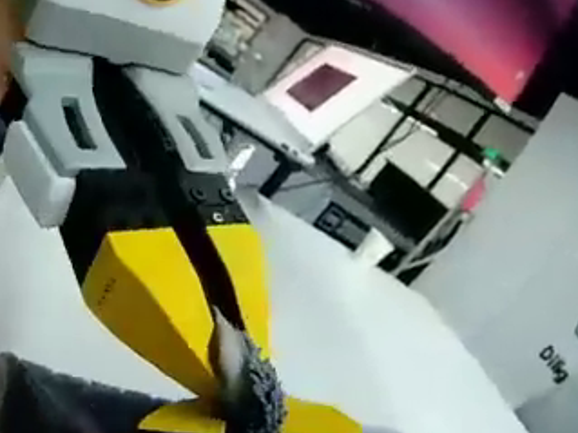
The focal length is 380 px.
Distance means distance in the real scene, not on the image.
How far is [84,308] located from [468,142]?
164.86 inches

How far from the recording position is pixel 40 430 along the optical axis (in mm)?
124

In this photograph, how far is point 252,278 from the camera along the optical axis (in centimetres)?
11.9

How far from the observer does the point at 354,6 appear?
679mm

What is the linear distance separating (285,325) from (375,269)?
687mm

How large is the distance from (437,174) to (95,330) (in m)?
4.102

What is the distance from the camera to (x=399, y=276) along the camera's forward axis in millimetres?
2976

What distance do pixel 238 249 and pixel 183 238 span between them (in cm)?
1.8

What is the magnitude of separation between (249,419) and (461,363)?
0.951m

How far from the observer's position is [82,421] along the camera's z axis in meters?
0.146

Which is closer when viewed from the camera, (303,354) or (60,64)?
(60,64)

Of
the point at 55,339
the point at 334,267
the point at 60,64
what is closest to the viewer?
the point at 60,64

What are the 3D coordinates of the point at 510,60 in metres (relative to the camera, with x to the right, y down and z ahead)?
(0.401, -0.273, 0.561)

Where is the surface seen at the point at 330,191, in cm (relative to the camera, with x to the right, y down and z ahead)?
(26.9, -16.1, 245.2)

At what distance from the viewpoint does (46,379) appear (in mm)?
149

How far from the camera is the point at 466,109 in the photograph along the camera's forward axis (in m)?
3.923

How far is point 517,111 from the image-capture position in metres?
3.394

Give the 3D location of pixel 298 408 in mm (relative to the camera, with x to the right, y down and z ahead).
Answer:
(4, 53, 98)

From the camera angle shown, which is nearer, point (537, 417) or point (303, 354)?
point (303, 354)

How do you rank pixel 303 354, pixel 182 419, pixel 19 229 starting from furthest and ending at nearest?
pixel 303 354 → pixel 19 229 → pixel 182 419

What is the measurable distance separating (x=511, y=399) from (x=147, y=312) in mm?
2909

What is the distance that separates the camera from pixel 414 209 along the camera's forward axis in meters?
3.361

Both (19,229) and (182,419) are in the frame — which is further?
(19,229)
